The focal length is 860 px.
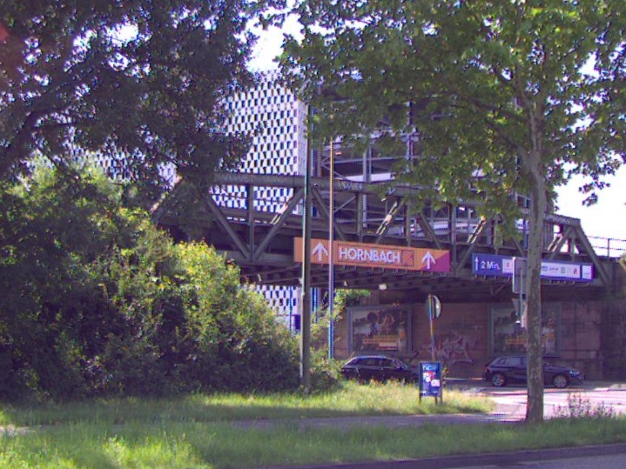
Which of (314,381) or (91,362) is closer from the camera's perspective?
(91,362)

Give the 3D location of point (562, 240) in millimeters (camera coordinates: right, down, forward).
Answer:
(13384, 439, 48456)

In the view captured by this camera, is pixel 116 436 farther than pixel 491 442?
No

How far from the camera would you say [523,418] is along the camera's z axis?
16204 mm

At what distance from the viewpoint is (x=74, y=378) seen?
70.6ft

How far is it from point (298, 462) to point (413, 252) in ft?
100

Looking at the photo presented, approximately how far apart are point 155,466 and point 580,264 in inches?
1628

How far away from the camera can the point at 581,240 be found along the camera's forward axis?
4874 cm

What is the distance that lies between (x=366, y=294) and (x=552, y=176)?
3215 centimetres

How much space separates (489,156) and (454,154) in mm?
1452

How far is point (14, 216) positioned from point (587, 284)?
3770 centimetres

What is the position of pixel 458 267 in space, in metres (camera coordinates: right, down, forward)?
(6.99, 1.63, 43.06)

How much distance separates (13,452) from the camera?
31.0 ft

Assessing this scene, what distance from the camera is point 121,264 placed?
25333 mm

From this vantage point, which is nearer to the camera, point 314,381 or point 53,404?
point 53,404

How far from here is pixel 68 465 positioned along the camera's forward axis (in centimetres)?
928

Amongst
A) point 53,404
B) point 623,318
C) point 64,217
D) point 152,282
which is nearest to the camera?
point 53,404

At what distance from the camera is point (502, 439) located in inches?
528

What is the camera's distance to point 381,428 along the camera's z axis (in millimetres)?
15088

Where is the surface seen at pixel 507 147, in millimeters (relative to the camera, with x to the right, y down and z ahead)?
(4170, -1772, 19594)

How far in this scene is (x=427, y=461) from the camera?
1217 centimetres

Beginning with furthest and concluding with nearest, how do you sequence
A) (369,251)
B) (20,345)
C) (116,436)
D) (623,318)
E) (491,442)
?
(623,318) → (369,251) → (20,345) → (491,442) → (116,436)

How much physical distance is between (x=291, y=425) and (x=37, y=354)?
944 centimetres
